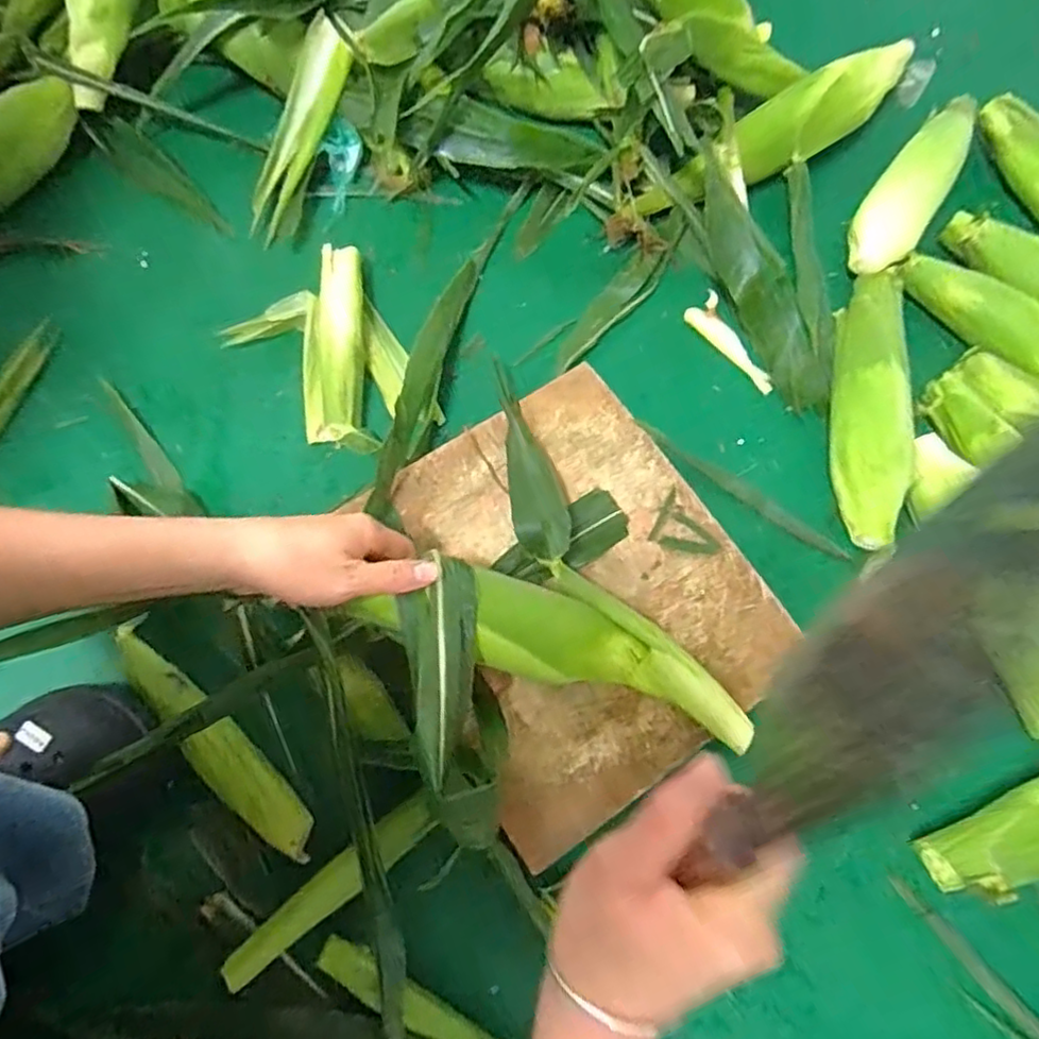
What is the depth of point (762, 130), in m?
0.597
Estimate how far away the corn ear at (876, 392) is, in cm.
54.5
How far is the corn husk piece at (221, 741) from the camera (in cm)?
46.9
